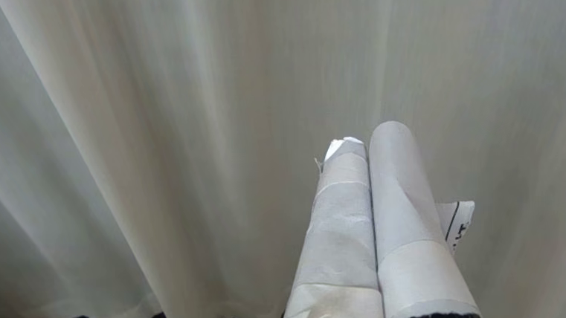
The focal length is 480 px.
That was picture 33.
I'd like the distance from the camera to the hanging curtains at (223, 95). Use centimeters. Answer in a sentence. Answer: The camera's distance to the hanging curtains at (223, 95) comes out to 62.7 cm.
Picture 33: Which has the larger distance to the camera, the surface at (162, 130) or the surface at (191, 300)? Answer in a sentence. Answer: Of the two, the surface at (162, 130) and the surface at (191, 300), the farther is the surface at (191, 300).
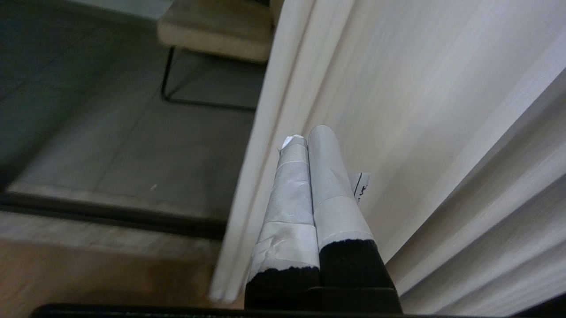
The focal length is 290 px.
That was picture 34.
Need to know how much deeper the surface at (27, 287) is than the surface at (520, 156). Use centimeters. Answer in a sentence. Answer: With the surface at (520, 156) set to zero depth, the surface at (27, 287) sits at 48.6 cm.
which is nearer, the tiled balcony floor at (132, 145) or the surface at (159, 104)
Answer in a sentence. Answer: Between the tiled balcony floor at (132, 145) and the surface at (159, 104), the one closer to the camera is the tiled balcony floor at (132, 145).
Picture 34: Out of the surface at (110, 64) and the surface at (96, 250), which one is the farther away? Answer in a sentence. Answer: Comparing how far the surface at (110, 64) and the surface at (96, 250) are from the camera, the farther is the surface at (110, 64).
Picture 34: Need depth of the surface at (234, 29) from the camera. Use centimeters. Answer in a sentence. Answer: Looking through the camera, the surface at (234, 29) is about 136.9 cm away.
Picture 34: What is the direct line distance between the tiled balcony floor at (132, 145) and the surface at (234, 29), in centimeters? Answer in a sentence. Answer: The actual distance between the tiled balcony floor at (132, 145) and the surface at (234, 29) is close to 72.6 cm.
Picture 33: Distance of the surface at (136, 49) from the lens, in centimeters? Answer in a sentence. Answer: The image puts the surface at (136, 49) at a depth of 59.2 cm.
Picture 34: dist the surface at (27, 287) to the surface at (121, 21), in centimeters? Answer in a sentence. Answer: distance from the surface at (27, 287) to the surface at (121, 21) is roughly 174.7 cm
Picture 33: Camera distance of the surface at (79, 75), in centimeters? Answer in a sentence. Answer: The surface at (79, 75) appears at a camera distance of 58.4 cm.
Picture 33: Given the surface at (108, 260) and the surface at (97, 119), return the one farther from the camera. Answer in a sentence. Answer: From the camera's viewpoint, the farther of the surface at (108, 260) and the surface at (97, 119) is the surface at (108, 260).
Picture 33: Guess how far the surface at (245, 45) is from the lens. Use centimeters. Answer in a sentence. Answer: Relative to the camera, the surface at (245, 45) sits at a depth of 58.1 cm.
